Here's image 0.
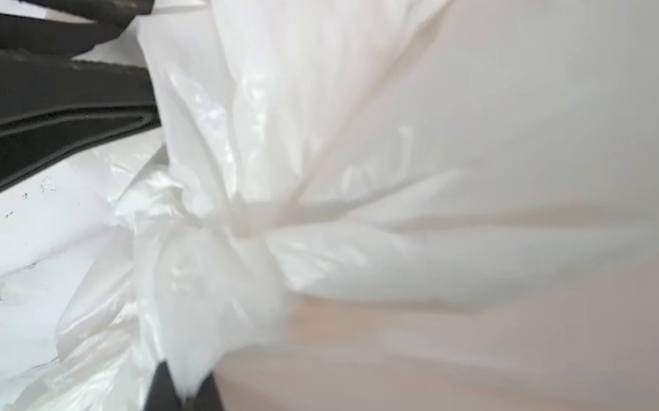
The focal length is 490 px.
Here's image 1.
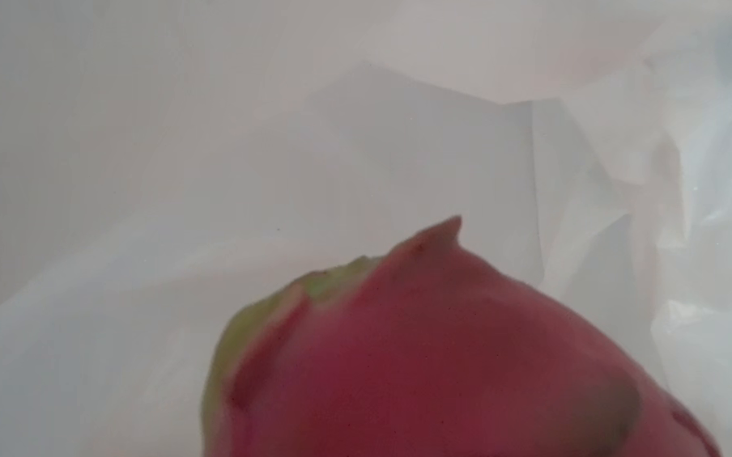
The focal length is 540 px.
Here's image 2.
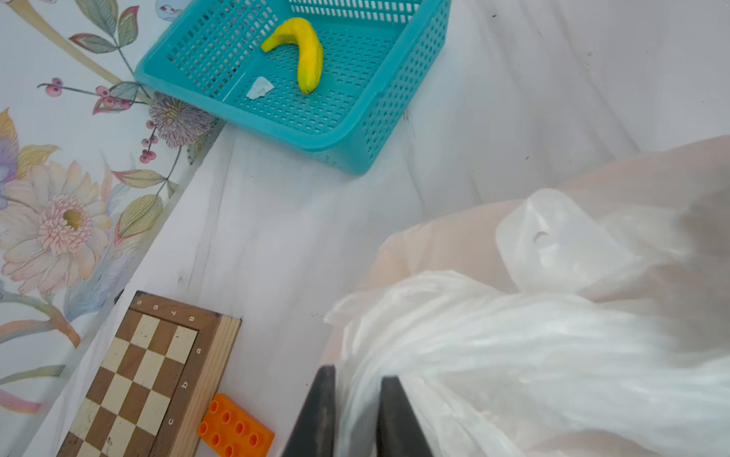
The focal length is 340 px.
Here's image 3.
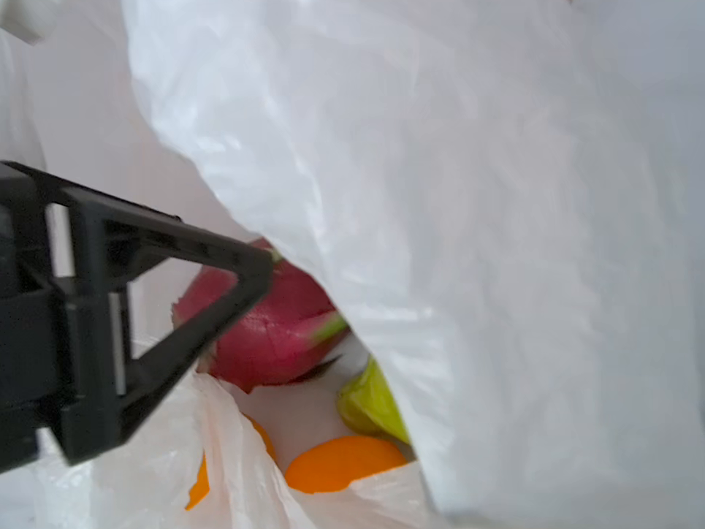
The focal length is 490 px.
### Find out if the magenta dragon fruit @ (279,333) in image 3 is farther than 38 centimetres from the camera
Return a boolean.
False

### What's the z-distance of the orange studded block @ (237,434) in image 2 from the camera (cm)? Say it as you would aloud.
Twenty-nine centimetres.

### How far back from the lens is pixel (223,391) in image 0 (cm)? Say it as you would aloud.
Eleven centimetres.

